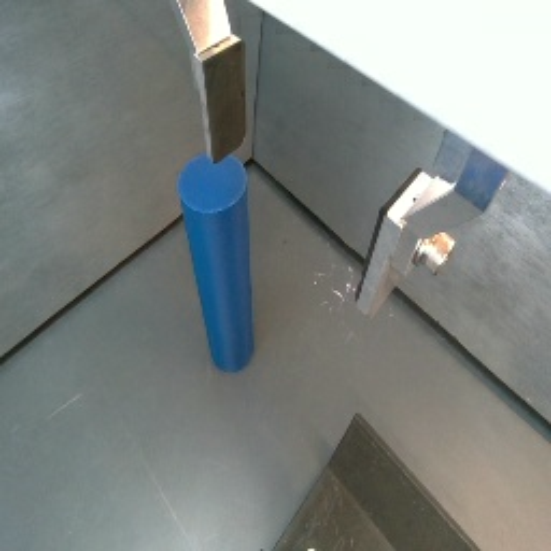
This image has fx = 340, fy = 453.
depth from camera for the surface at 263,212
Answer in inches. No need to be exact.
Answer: The camera is 16 inches from the surface at 263,212.
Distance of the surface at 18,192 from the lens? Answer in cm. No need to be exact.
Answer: The depth is 30 centimetres.
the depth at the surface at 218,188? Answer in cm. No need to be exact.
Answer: About 19 centimetres.
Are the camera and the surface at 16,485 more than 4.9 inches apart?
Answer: Yes.
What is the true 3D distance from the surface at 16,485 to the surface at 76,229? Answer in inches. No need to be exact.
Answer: Best guess: 7 inches.
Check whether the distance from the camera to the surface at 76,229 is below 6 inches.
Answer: No.
